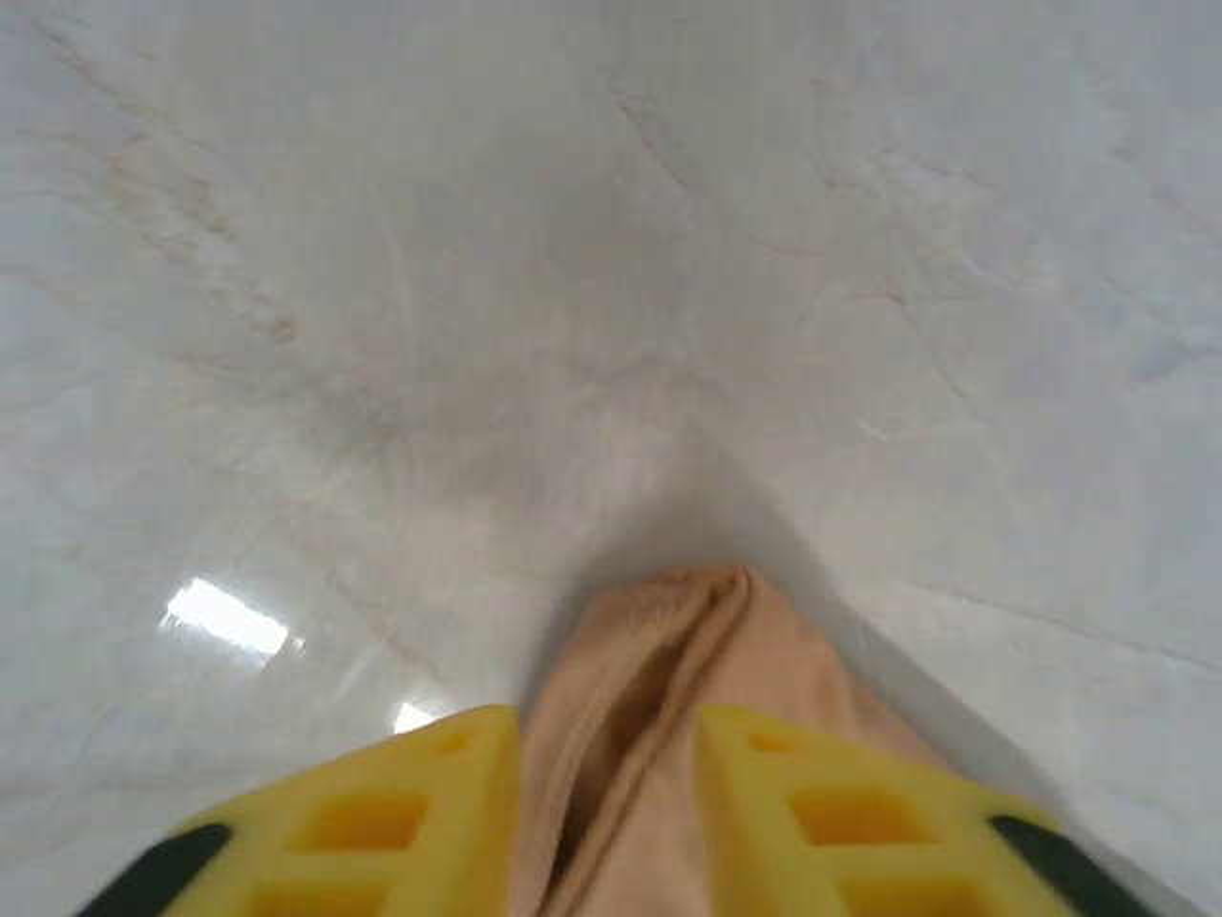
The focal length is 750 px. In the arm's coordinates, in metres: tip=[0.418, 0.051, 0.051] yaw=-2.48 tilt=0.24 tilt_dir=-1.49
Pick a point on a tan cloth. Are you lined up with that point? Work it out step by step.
Tan cloth: pixel (676, 640)
Spot straight below the gripper: (580, 632)
Offset right in the image ≈ 0.016 m
Offset up in the image ≈ -0.002 m
Image right, in the arm's axes = (cos(yaw), sin(yaw)) = (cos(-2.48), sin(-2.48)) = (-0.789, -0.614)
Image up, in the arm's axes = (-sin(yaw), cos(yaw)) = (0.614, -0.789)
Move = offset right * image right + offset up * image up = 0.016 * (-0.789, -0.614) + (-0.002) * (0.614, -0.789) = (-0.014, -0.008) m
New position = tip + move = (0.418, 0.051) + (-0.014, -0.008) = (0.404, 0.043) m
Length of the move = sqrt((-0.014)^2 + (-0.008)^2) = 0.016 m
Lined up (within 0.02 m)? 0.016 < 0.02, so yes
